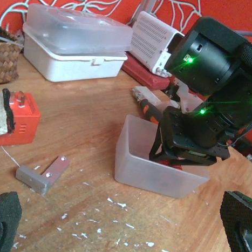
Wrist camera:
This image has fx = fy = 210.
distance from camera to the aluminium angle bracket @ x=35, y=178 (inches)? Number only.
=> 10.6
Taking depth into account, what's the distance between pixel x=137, y=192 and the orange block @ x=20, y=117 (inches)? Number only.
=> 8.5
I wonder if the bin @ x=158, y=174 is further away from the camera than the white lidded box @ x=77, y=48. Reply YES or NO.
=> NO
